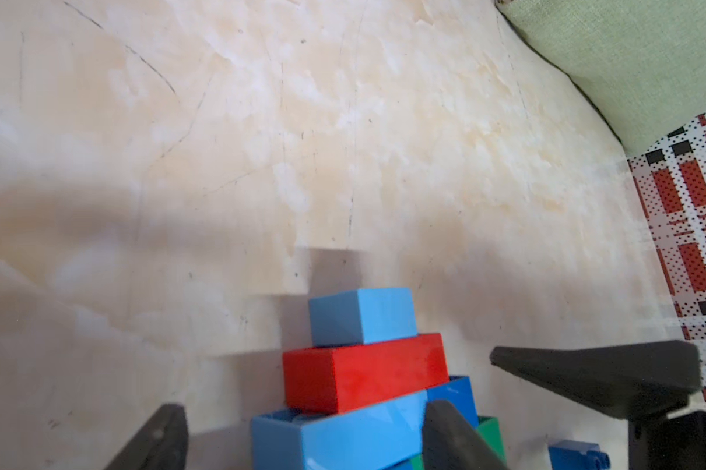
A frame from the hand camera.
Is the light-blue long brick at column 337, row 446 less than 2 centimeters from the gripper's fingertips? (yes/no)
no
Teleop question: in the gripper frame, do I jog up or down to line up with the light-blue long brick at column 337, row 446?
down
